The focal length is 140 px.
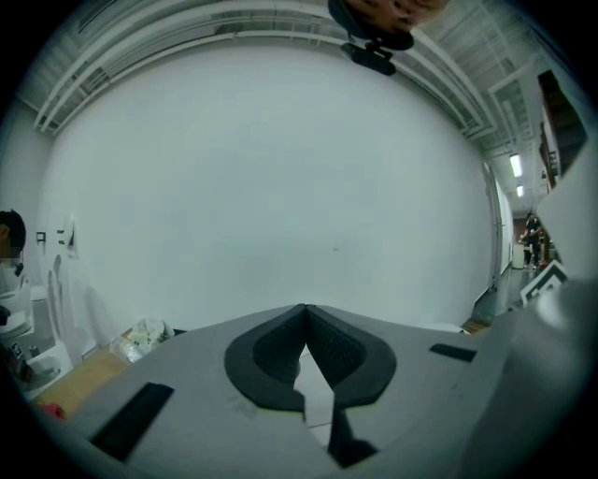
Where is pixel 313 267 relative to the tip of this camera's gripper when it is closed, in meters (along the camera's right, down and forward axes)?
(0.043, 0.054, 0.405)

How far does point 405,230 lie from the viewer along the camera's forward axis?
60.7cm

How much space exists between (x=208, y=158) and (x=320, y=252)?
0.57 metres

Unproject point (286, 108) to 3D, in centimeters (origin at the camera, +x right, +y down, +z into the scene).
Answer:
(-6.2, -60.3, 51.3)

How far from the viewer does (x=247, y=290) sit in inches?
18.52

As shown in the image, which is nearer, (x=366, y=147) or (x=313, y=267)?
(x=313, y=267)

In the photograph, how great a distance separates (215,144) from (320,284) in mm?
696

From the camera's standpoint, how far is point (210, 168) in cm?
45.3

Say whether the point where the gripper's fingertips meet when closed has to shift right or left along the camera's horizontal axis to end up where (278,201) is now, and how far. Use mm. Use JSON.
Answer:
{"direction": "left", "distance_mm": 84}

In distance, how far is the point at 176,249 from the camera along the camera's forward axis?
0.42 m

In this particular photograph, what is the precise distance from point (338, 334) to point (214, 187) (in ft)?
1.86

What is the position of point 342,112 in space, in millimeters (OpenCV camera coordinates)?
(219, -649, 569)

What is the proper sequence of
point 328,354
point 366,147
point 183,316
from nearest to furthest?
point 328,354 < point 183,316 < point 366,147

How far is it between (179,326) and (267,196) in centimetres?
63.3

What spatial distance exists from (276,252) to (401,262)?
59.1 cm

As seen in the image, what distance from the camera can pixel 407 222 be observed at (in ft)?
2.01

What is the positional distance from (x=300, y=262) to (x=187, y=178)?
54.5 cm

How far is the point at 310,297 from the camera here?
509 millimetres

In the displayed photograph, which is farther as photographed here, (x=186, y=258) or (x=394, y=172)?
(x=394, y=172)

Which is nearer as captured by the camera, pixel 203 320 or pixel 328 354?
pixel 328 354

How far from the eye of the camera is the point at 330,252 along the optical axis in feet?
1.74

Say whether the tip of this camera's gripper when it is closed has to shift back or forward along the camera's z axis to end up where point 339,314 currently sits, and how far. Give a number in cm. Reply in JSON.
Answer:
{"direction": "back", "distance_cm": 2.0}

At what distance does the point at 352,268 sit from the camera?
0.55 meters

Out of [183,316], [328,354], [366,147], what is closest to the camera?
[328,354]

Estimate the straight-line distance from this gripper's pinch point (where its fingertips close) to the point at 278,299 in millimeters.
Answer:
425

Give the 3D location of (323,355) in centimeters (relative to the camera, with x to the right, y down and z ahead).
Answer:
(1.6, 7.8, 7.7)

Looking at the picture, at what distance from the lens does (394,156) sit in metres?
0.62
